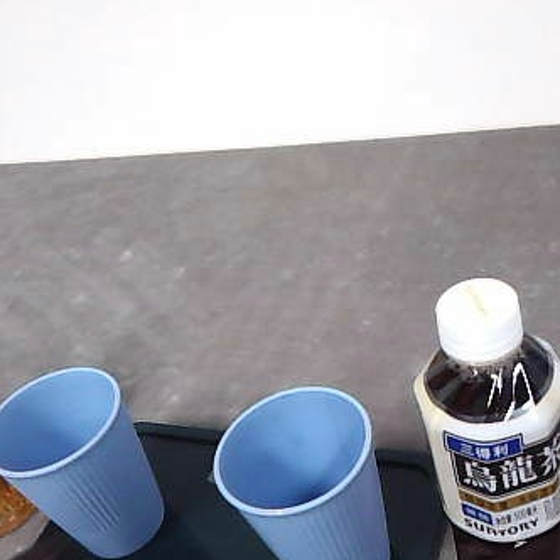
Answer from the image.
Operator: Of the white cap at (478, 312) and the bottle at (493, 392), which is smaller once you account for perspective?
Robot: the white cap
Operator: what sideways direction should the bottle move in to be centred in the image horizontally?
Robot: left
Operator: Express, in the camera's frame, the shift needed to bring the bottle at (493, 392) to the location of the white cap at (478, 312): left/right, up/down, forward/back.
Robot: left 7 millimeters / up 29 millimeters / back 8 millimeters
